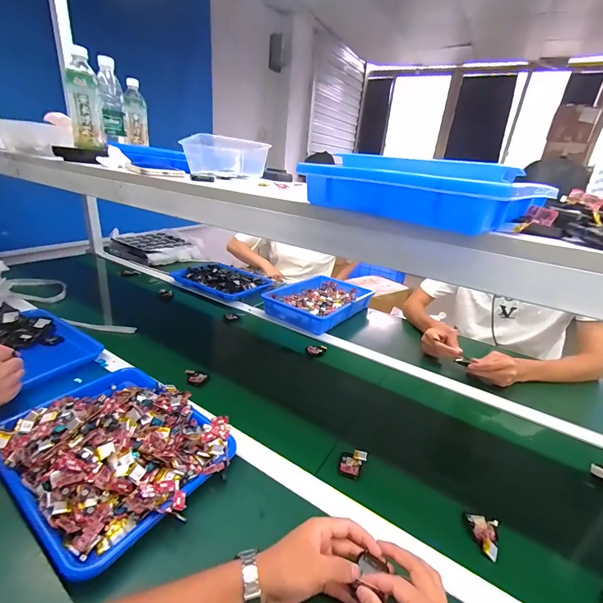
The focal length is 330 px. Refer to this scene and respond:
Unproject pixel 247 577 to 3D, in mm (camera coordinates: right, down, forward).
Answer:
(-56, 287, 338)

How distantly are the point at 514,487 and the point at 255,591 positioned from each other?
104.0cm

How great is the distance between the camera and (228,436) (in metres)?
0.536

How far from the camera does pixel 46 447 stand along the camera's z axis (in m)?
0.476

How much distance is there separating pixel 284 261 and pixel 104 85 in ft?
3.058

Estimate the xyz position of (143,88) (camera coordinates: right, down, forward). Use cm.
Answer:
(-70.6, -95.2, 145.7)

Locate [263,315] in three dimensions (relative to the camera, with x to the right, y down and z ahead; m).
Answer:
(-0.117, 0.044, 1.014)

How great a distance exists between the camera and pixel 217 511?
471 mm

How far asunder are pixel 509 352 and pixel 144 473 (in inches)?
39.63

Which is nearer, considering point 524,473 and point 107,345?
point 107,345

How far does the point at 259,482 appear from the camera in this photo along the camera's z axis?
505 millimetres

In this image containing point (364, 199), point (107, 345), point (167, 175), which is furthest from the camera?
point (107, 345)

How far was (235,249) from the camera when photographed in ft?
4.826

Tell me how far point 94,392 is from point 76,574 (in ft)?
1.039

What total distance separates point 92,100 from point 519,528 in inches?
62.96

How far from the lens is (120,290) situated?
1.525 m

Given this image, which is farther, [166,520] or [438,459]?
[438,459]

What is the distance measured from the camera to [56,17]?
3.295ft

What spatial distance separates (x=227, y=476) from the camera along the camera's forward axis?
497mm

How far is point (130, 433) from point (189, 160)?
1.647ft

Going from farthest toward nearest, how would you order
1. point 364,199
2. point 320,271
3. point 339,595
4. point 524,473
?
point 320,271, point 524,473, point 339,595, point 364,199

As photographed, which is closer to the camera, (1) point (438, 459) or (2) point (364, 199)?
(2) point (364, 199)

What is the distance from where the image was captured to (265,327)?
1.053m
